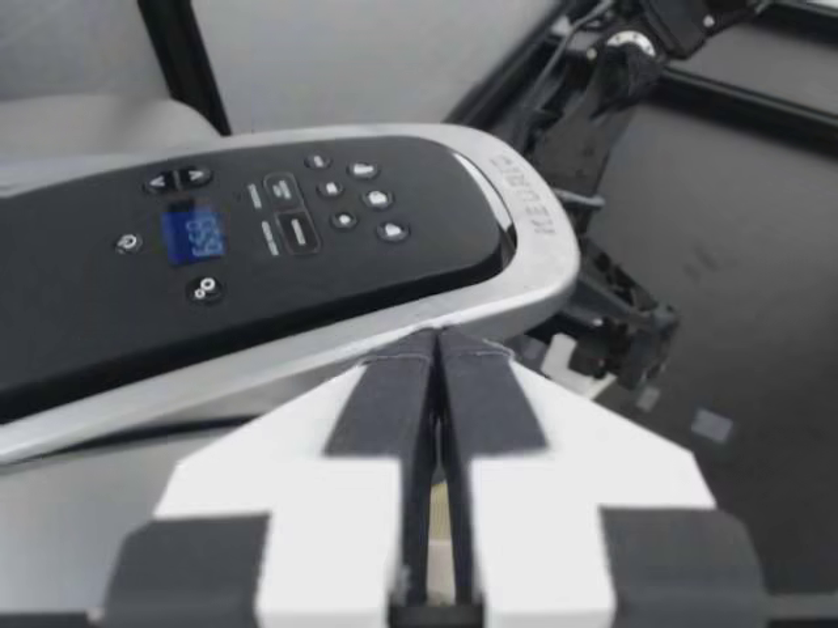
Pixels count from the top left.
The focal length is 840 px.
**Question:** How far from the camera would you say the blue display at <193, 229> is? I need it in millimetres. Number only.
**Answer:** 255

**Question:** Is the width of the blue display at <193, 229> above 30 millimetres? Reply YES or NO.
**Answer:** NO

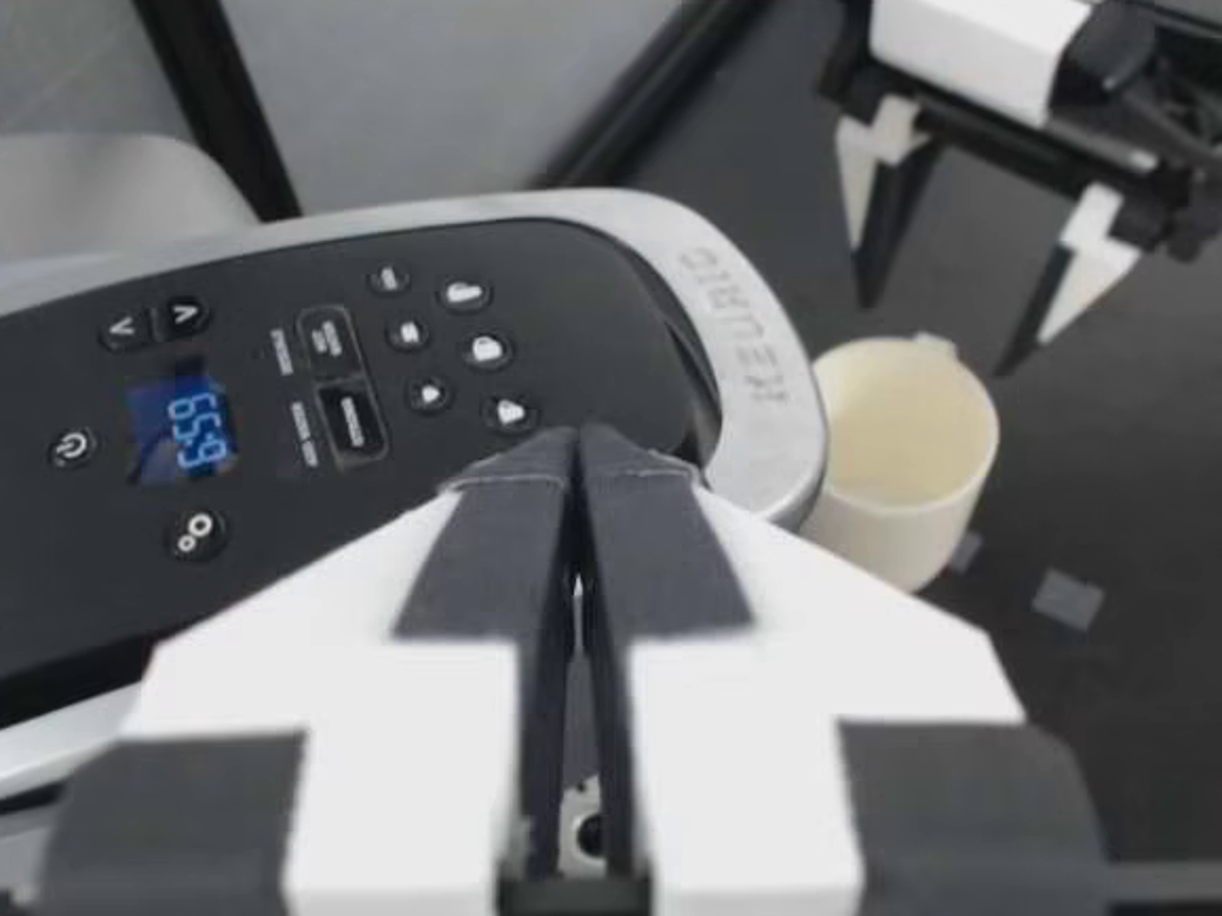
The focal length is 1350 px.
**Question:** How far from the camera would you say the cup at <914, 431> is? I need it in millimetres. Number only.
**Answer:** 506

